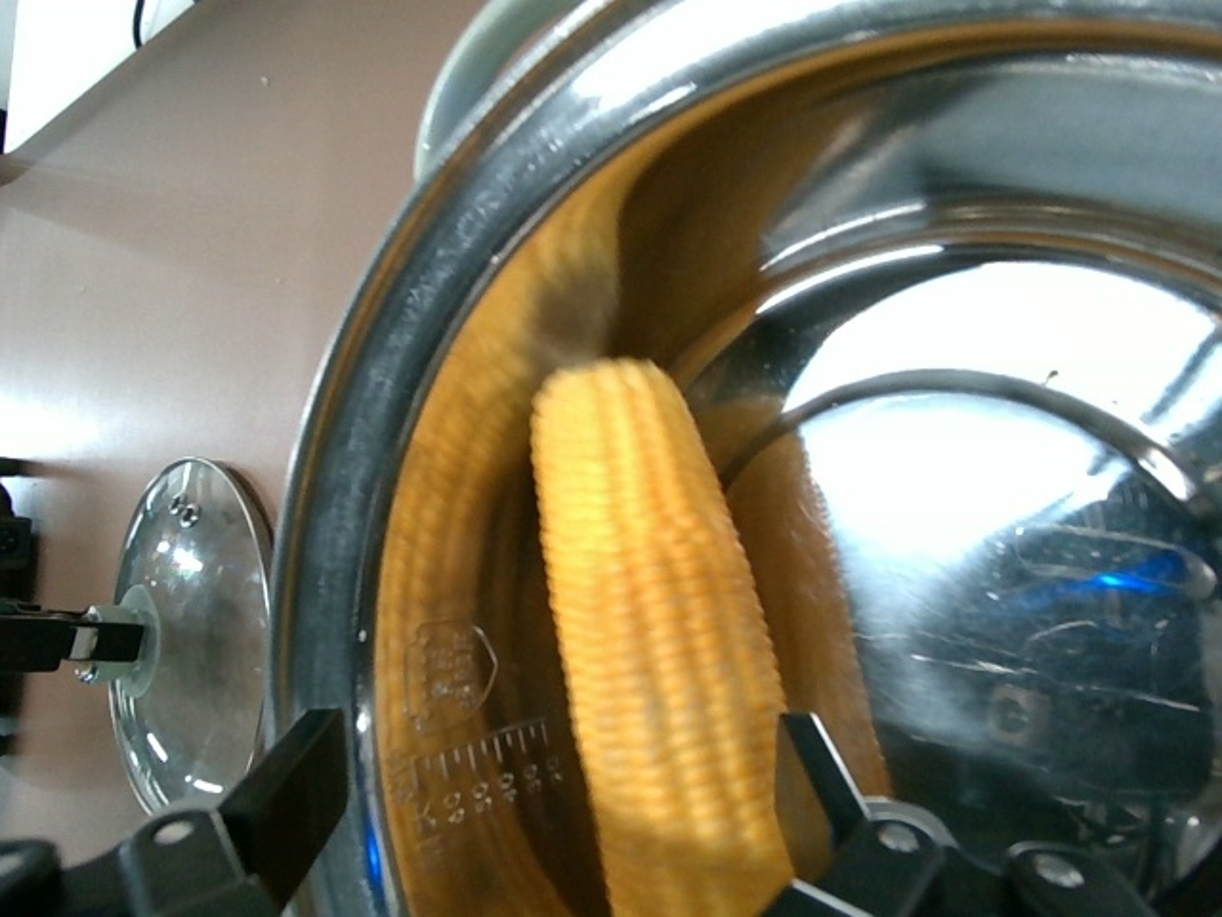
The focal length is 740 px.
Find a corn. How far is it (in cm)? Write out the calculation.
Position in the image: (676, 698)
Opposite edges: (564, 660), (762, 619)
Span in pixels = √((762 − 564)² + (660 − 619)²) = 202 px
True span ≈ 4.8 cm
Depth = focal length × true span / span in pixels = 740 × 4.8 / 202 = 17.6 cm
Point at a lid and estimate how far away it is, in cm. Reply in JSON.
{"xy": [197, 549], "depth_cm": 47.5}
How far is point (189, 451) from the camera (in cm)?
52.0
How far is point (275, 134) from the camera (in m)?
0.48
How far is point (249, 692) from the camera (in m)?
0.43
